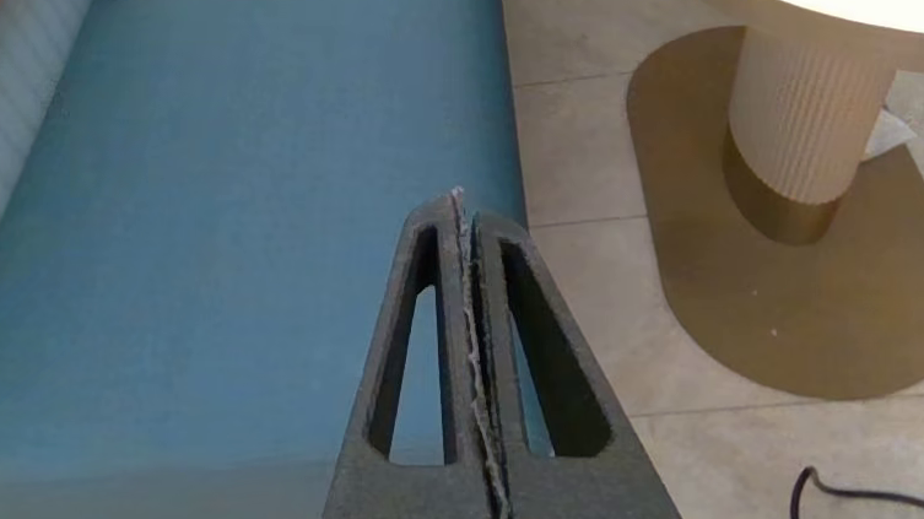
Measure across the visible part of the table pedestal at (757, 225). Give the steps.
Real size ≈ 41.1 cm
Edges: (657, 263), (916, 167)
Apparent size = √((916 − 657)² + (263 − 167)²) = 276 px
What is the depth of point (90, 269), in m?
0.773
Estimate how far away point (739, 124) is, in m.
1.108
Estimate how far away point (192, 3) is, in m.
1.010
